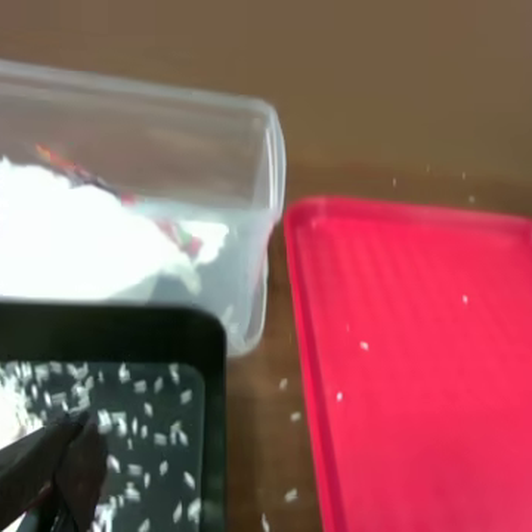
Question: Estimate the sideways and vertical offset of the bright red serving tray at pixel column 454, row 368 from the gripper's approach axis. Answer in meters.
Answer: right 0.081 meters, then down 0.133 meters

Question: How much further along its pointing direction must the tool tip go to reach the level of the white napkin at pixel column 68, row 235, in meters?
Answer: 0.219 meters

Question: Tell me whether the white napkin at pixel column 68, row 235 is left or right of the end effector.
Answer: left

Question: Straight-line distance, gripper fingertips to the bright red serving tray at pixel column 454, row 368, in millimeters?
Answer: 247 millimeters

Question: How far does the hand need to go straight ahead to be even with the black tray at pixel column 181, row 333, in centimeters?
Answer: 15.7 centimeters

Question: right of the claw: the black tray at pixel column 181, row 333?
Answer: no

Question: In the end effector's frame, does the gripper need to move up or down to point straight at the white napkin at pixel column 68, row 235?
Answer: down

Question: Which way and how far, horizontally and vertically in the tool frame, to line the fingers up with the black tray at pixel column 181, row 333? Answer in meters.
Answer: left 0.087 meters, then down 0.081 meters

